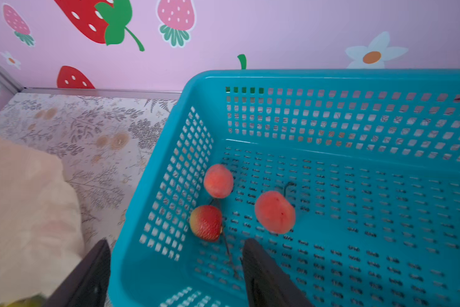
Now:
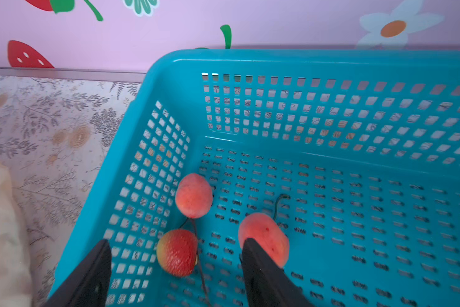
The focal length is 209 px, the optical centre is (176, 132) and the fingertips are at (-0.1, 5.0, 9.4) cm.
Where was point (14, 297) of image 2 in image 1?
[71, 257]
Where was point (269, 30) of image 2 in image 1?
[276, 58]
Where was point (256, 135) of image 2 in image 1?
[268, 137]
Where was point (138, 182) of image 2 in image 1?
[175, 172]
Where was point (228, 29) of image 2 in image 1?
[243, 58]
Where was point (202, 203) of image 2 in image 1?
[226, 186]
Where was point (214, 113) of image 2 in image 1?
[234, 119]
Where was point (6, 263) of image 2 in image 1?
[62, 234]
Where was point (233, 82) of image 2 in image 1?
[249, 94]
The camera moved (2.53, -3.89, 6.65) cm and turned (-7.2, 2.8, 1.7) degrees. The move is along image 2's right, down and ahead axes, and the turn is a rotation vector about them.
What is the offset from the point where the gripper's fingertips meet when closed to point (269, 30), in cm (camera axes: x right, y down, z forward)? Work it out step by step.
Match in image 1: (276, 58)
Lens distortion: small
Corrected for the turn = (276, 58) rotated by (7.2, -2.8, -1.7) degrees = (266, 26)
Disparity in y = 26 - 30 = -4 px, too small to triangulate
Estimated depth ≈ 26.0 cm
Right of the camera ≈ 11.6 cm
Down from the camera ≈ -11.9 cm
Offset = (right, down, depth) - fingertips = (11.6, -11.9, 26.0) - (-0.1, 5.0, 9.4) = (11.7, -16.9, 16.6) cm
Between the fingers? no
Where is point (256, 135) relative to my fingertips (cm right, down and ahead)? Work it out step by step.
Match in image 1: (268, 137)
Lens distortion: small
Corrected for the turn = (268, 137) rotated by (7.2, -2.8, -1.7) degrees = (256, 108)
Disparity in y = 108 - 135 = -27 px
Pixels from centre = 108 - 132 = -24 px
Depth = (focal length × move down - pixels from centre × move ahead) / disparity = (209 × (-3.89) - (-24) × 6.65) / (-27) = (-813.01 - (-159.6)) / (-27) = -653.41 / (-27) = 24.2 cm
Right of the camera = (x - centre x) × depth / focal length = (256 - 176) × 24.2 / 209 = 9.3 cm
Down from the camera = (y - centre y) × depth / focal length = (135 - 132) × 24.2 / 209 = 0.3 cm
Offset = (right, down, depth) - fingertips = (9.3, 0.3, 24.2) - (-0.1, 5.0, 9.4) = (9.4, -4.7, 14.8) cm
Between the fingers? no
